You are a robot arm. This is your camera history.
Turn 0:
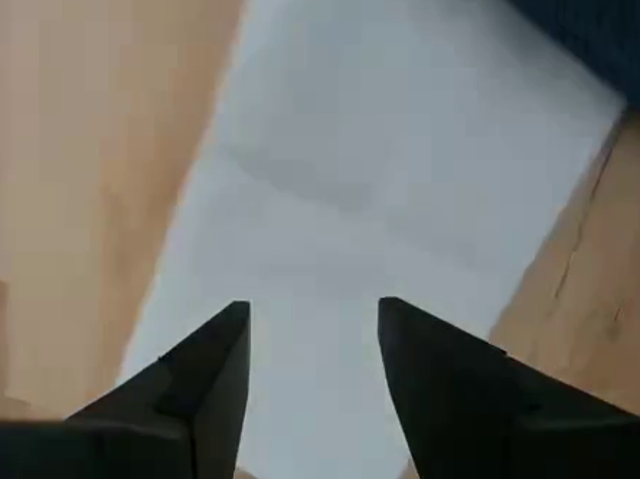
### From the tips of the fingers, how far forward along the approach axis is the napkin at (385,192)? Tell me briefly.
3.1 inches or so.

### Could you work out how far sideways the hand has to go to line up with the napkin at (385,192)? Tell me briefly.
Roughly 1.3 inches right for the napkin at (385,192).

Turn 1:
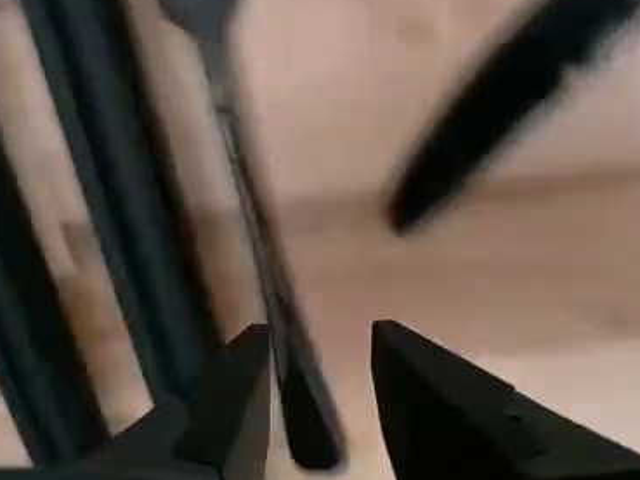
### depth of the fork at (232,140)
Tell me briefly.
Estimated at 6.3 inches.

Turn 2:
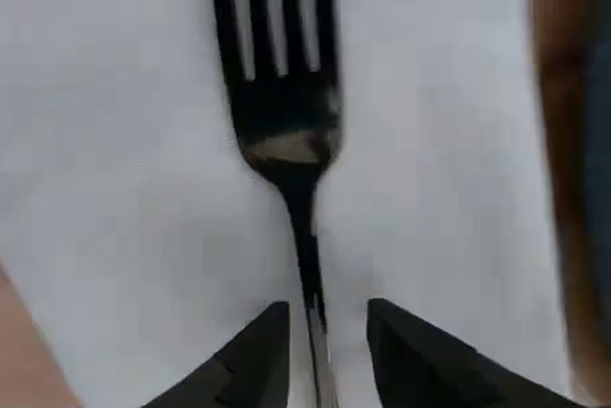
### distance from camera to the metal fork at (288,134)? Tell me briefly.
4.0 inches.

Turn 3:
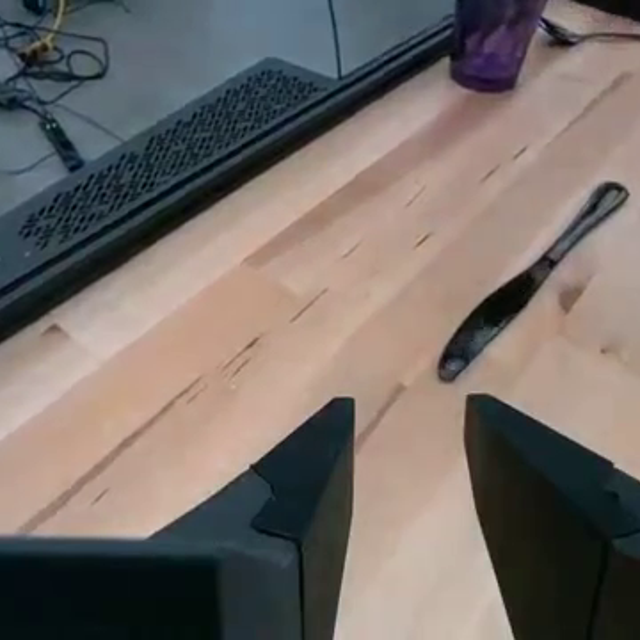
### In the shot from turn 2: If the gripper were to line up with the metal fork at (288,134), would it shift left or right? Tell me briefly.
Easy: left.

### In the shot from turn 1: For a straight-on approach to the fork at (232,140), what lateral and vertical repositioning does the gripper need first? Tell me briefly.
The offset is 0.8 inches left and 1.2 inches up.

